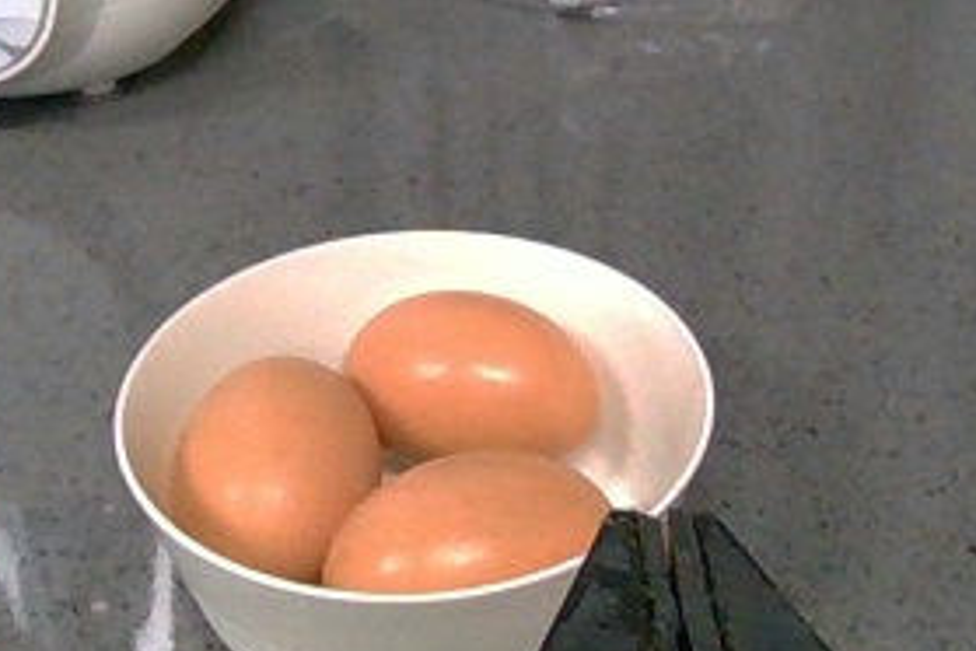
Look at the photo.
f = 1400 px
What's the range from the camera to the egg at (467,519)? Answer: 25.5 centimetres
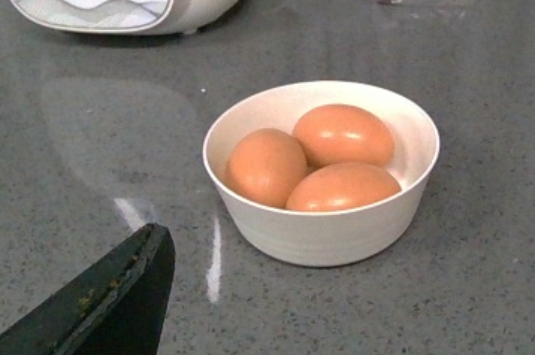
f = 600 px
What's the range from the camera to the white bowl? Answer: 27.2 centimetres
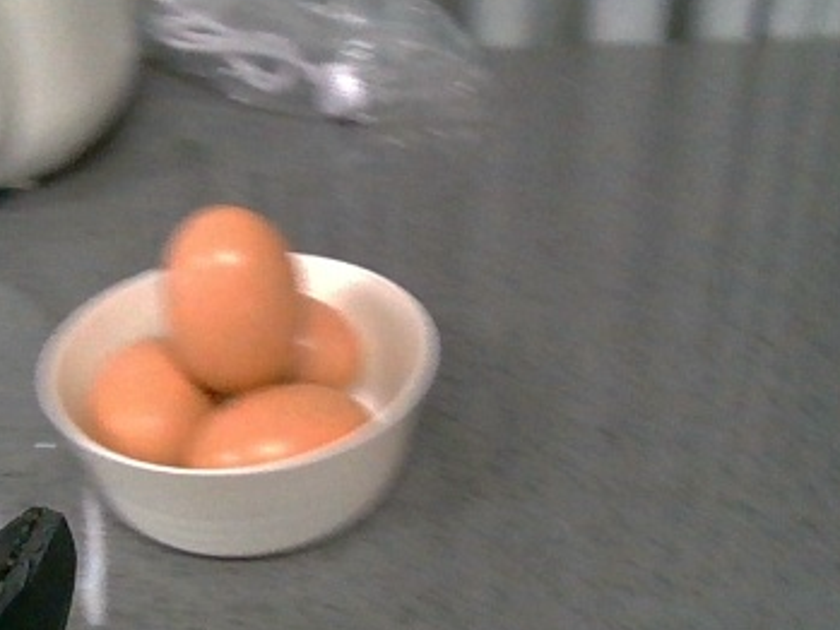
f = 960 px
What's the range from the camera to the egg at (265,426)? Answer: 27.5 centimetres
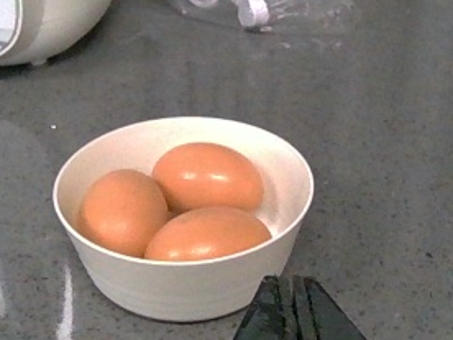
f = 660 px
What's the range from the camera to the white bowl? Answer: 26.9 centimetres
